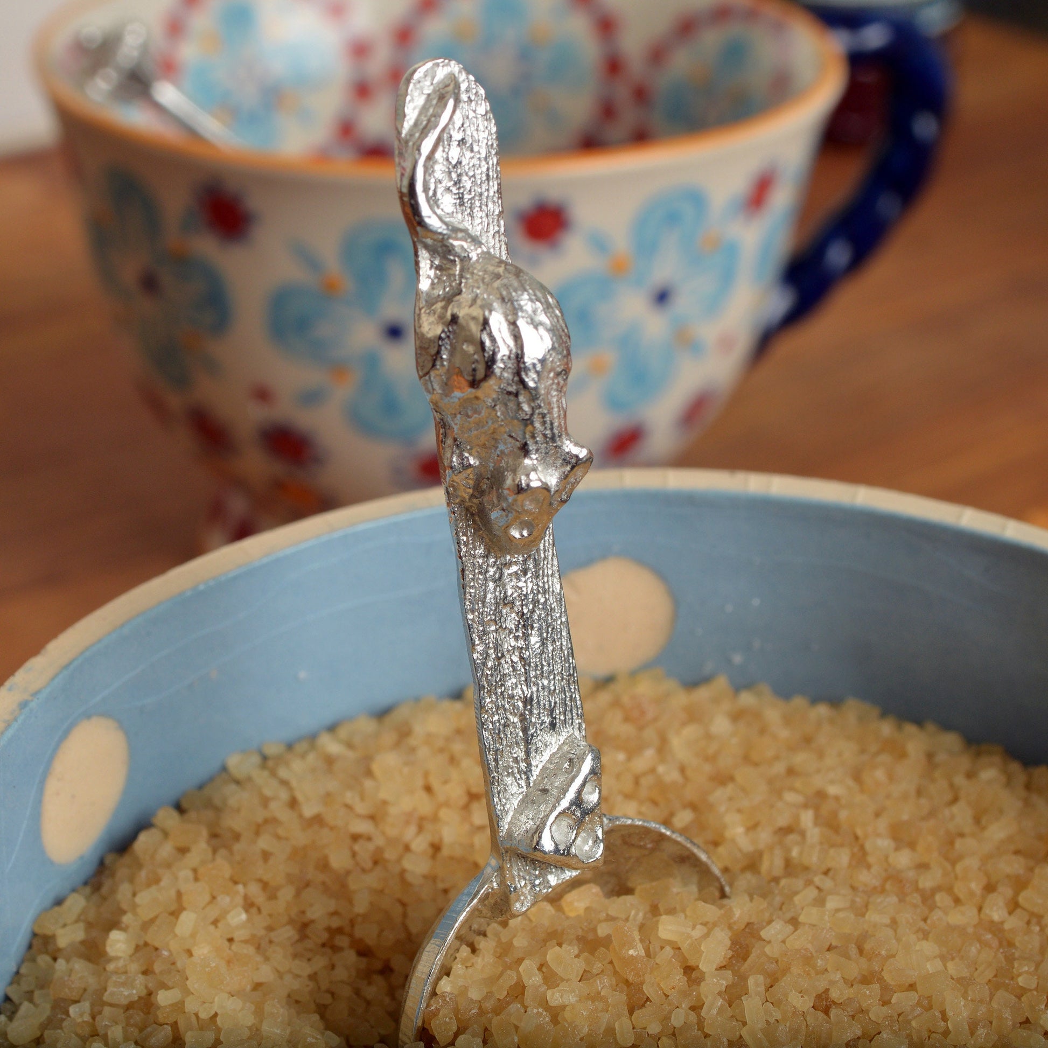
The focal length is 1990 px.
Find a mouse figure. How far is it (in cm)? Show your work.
Pixel: (481, 319)
Endpoints: (426, 63), (531, 549)
Apparent size = √((531 − 426)² + (549 − 63)²) = 497 px
Actual size ≈ 4.3 cm
Distance from the camera = focal length × actual size ÷ apparent size = 1990 × 4.3 ÷ 497 = 17.2 cm
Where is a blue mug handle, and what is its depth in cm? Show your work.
Pixel: (886, 170)
Endpoints: (763, 352), (917, 28)
Apparent size = √((917 − 763)² + (352 − 28)²) = 359 px
Actual size ≈ 5.2 cm
Distance from the camera = focal length × actual size ÷ apparent size = 1990 × 5.2 ÷ 359 = 28.8 cm
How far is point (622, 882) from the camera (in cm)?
20.7
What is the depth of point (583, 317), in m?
0.259
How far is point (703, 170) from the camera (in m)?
0.252
